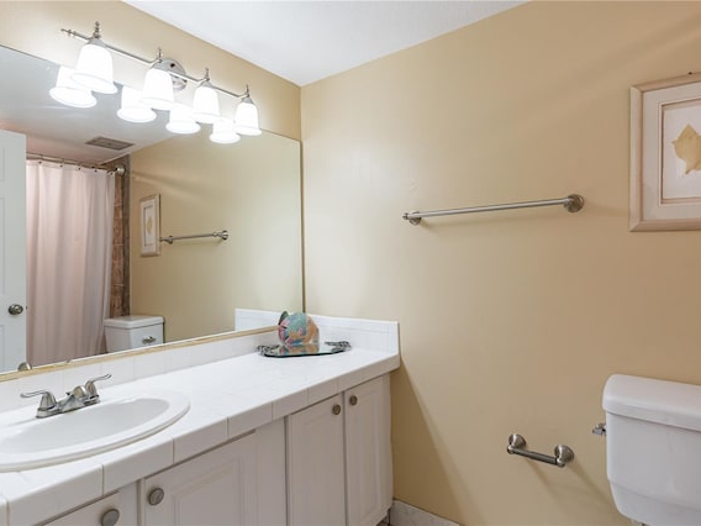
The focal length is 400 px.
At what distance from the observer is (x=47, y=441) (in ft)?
3.58

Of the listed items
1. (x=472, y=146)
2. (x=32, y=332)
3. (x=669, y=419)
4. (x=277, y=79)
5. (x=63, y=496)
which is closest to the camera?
(x=63, y=496)

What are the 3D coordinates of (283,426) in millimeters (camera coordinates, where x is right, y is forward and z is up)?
(-221, 1317, -539)

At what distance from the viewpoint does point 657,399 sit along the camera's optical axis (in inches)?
43.4

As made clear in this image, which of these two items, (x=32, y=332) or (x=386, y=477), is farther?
(x=386, y=477)

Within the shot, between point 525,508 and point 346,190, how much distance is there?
5.03ft

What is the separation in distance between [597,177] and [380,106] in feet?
3.21

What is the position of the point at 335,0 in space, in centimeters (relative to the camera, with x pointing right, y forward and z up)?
(-6, 148, 97)

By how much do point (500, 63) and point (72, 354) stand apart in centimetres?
188

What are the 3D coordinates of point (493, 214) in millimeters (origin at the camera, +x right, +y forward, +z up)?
(559, 1569, 191)

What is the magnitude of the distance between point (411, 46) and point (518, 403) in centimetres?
156

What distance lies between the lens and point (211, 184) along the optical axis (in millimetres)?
1846

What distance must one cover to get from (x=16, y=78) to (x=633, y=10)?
77.4 inches

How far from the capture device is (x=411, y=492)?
1.79m

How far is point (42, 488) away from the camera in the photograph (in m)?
0.78

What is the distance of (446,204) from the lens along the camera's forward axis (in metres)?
1.69

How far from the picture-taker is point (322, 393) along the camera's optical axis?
56.2 inches

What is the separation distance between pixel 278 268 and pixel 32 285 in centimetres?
103

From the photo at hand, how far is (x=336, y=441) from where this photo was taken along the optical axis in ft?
4.98

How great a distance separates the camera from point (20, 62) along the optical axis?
1244 mm

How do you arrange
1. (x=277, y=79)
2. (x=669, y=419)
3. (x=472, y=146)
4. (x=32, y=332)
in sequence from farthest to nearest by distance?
(x=277, y=79) > (x=472, y=146) > (x=32, y=332) > (x=669, y=419)

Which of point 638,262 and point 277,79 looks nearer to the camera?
point 638,262

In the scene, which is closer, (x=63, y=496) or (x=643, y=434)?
(x=63, y=496)
